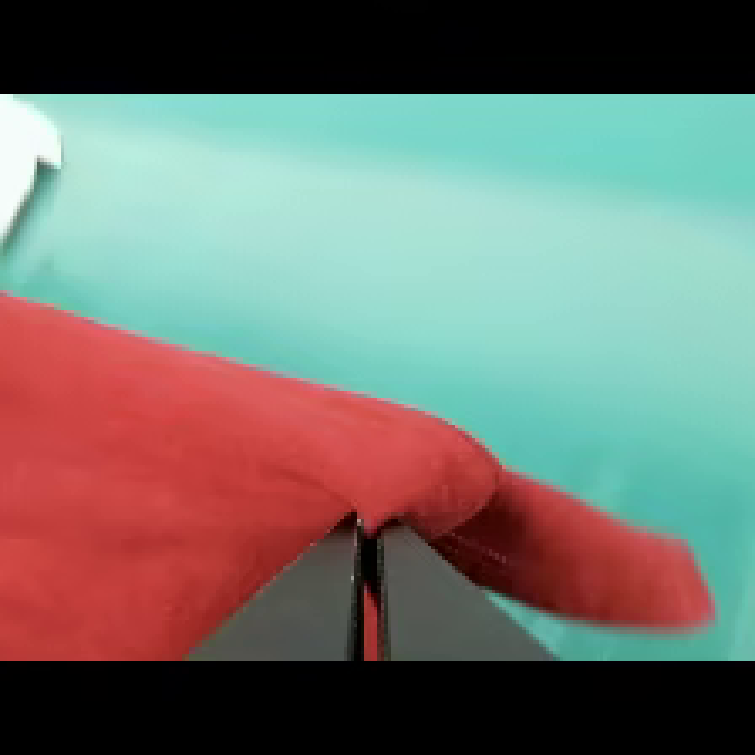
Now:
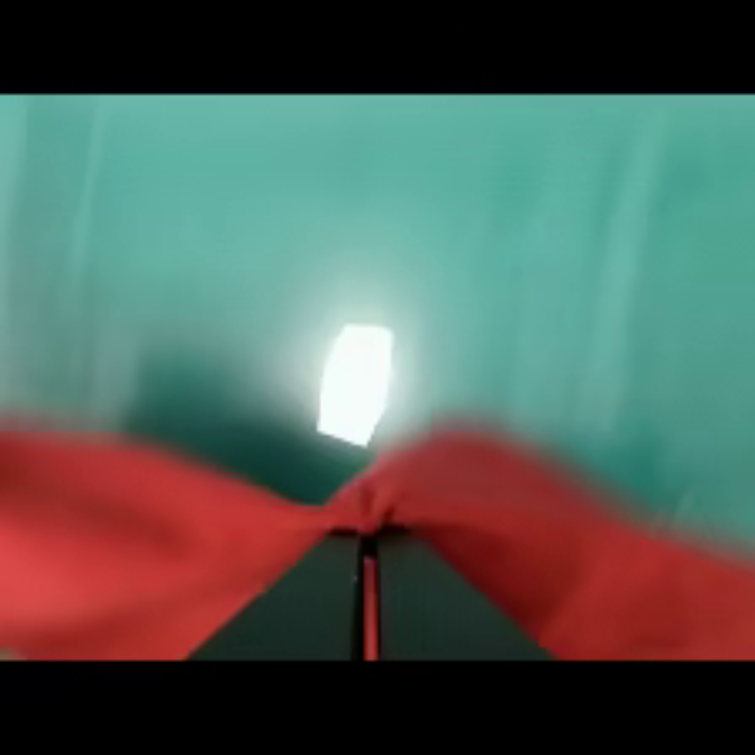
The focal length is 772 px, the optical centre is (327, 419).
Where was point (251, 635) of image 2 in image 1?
on the gripper
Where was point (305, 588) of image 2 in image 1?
on the gripper
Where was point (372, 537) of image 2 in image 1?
on the gripper
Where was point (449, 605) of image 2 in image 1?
on the gripper
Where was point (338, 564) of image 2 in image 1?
on the gripper
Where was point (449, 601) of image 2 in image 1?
on the gripper
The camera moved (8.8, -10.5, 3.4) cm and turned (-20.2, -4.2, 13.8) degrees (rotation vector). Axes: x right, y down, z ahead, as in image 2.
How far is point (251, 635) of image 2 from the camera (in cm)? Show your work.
Same point in image 1: it moves with the camera, so can't triangulate
Depth by eye ≈ 11.0 cm
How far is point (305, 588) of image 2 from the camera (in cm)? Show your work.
Same point in image 1: it moves with the camera, so can't triangulate
Depth by eye ≈ 12.6 cm
